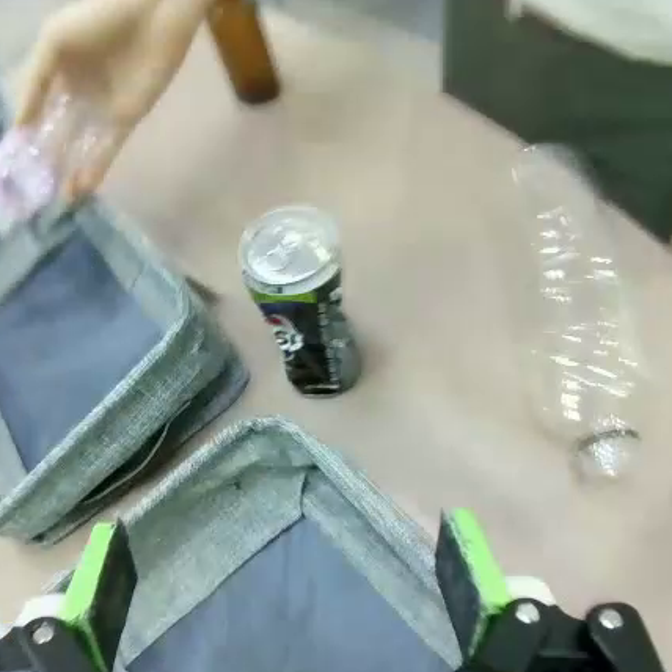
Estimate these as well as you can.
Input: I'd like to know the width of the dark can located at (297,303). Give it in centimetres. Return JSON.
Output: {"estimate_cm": 4.7}
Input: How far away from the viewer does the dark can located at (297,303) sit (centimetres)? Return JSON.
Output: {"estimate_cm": 30.5}
